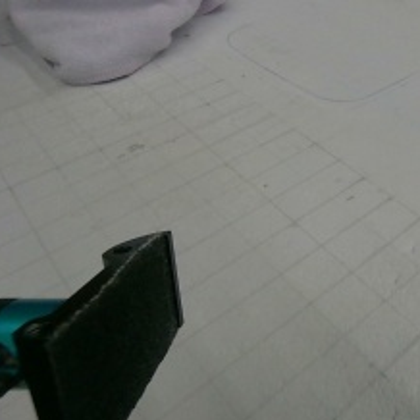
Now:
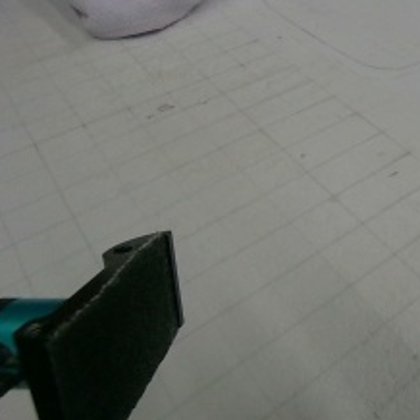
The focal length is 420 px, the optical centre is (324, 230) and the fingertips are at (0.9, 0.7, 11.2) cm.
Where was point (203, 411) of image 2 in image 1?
out of view
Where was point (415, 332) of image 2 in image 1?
[371, 342]
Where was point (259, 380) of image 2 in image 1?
[226, 395]
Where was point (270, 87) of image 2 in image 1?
[234, 123]
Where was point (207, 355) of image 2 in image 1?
[177, 376]
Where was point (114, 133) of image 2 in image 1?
[87, 174]
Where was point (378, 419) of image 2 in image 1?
out of view
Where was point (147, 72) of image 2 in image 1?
[117, 114]
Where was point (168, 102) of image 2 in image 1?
[138, 142]
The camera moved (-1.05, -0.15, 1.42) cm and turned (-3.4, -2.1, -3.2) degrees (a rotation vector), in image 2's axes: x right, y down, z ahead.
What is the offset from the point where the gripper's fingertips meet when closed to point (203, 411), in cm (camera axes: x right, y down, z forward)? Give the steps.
Match in image 1: out of view, so can't triangulate
Estimated depth ≈ 12.9 cm
Right of the camera = (x − centre x) × depth ÷ focal length = (203 − 324) × 12.9 ÷ 420 = -3.7 cm
Down from the camera = (y − centre y) × depth ÷ focal length = (411 − 230) × 12.9 ÷ 420 = 5.6 cm
Offset = (right, down, depth) − fingertips = (-3.7, 5.6, 12.9) − (0.9, 0.7, 11.2) = (-4.6, 4.9, 1.7) cm
If I closed now, would that point be between the fingertips? no
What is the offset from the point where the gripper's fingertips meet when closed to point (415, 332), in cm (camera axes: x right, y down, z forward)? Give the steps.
Match in image 1: (371, 342)
Lens distortion: small
Corrected for the turn = (371, 342) rotated by (3.4, 2.1, 3.2) degrees = (380, 319)
Shift in x = 380 − 415 = -35 px
Pixels from centre = 380 − 324 = 56 px
Depth = (focal length × move right − pixels from centre × move ahead) ÷ shift = (420 × (-1.05) − 56 × 1.42) ÷ (-35) = (-441 − 79.52) ÷ (-35) = -520.52 ÷ (-35) = 14.9 cm
Right of the camera = (x − centre x) × depth ÷ focal length = (415 − 324) × 14.9 ÷ 420 = 3.2 cm
Down from the camera = (y − centre y) × depth ÷ focal length = (332 − 230) × 14.9 ÷ 420 = 3.6 cm
Offset = (right, down, depth) − fingertips = (3.2, 3.6, 14.9) − (0.9, 0.7, 11.2) = (2.3, 2.9, 3.7) cm
If I closed now, would that point be between the fingertips? no
